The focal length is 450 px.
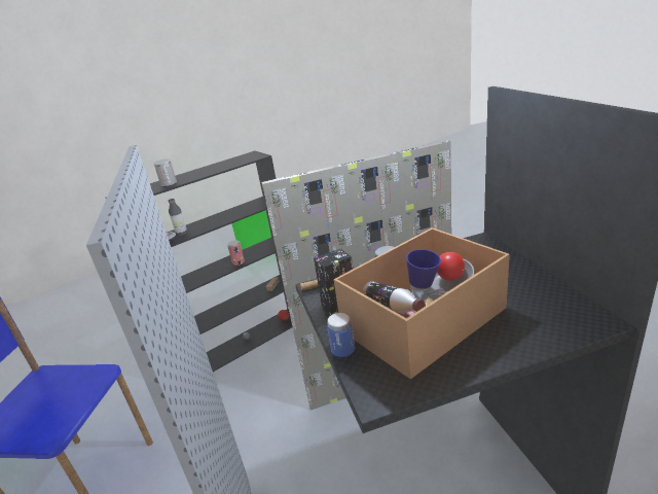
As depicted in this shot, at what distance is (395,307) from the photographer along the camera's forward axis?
1.106 meters

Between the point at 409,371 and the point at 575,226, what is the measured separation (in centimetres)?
61.3

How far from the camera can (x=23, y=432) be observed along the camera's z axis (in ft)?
5.329

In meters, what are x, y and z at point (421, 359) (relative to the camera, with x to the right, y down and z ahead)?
(0.217, 0.265, 1.061)

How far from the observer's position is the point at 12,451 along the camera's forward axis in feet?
5.099

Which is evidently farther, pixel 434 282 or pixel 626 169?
pixel 434 282

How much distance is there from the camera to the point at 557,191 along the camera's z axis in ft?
4.099

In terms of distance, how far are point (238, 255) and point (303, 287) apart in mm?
1004

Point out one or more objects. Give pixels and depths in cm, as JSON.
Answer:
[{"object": "bottle", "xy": [393, 297], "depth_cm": 111.1}, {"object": "cup", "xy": [424, 261], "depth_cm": 122.5}, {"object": "box", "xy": [327, 274], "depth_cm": 126.1}, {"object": "jar", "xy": [340, 334], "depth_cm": 111.7}]

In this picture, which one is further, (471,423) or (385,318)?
(471,423)

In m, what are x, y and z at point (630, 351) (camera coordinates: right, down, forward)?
(0.766, 0.265, 1.144)

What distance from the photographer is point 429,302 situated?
1.135 meters

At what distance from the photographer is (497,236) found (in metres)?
1.588

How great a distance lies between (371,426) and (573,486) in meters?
1.012

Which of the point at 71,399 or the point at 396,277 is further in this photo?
the point at 71,399

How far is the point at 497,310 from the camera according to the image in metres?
1.217

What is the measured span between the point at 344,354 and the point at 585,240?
27.76 inches

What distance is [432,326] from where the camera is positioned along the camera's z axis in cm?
104.9
